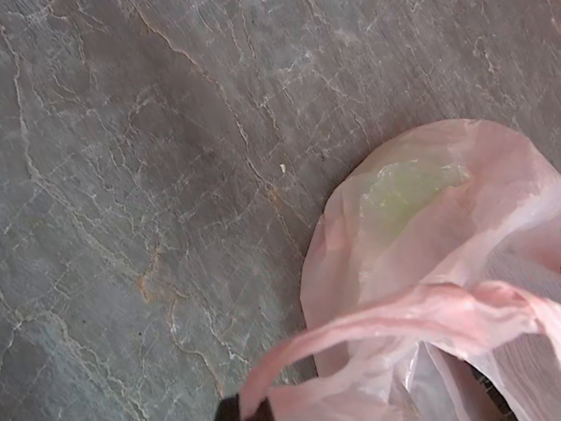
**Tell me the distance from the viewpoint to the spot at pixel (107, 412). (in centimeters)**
Around 23.1 cm

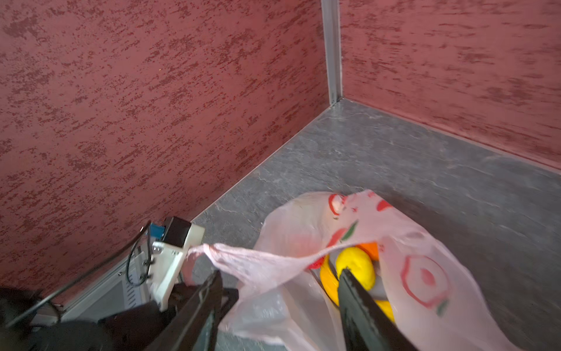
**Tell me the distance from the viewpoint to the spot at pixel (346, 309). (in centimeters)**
Around 8.2 cm

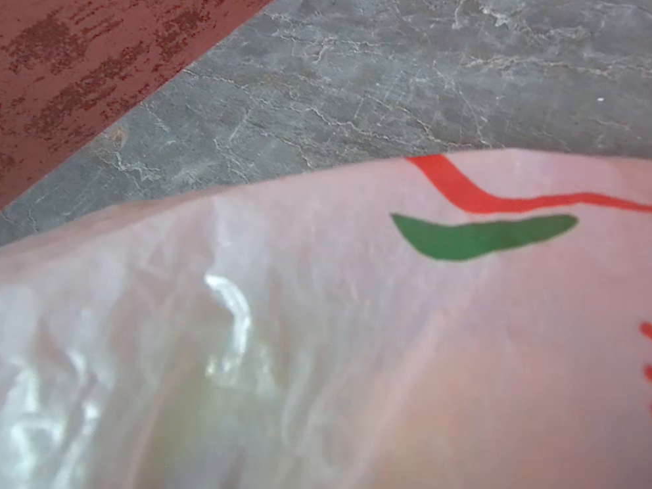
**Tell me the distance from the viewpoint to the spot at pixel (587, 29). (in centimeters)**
Around 19.9 cm

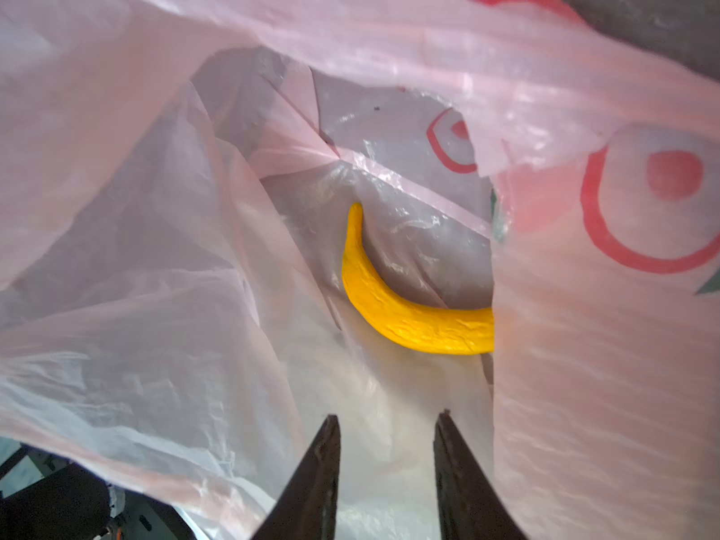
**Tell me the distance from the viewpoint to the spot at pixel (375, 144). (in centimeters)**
Around 23.3 cm

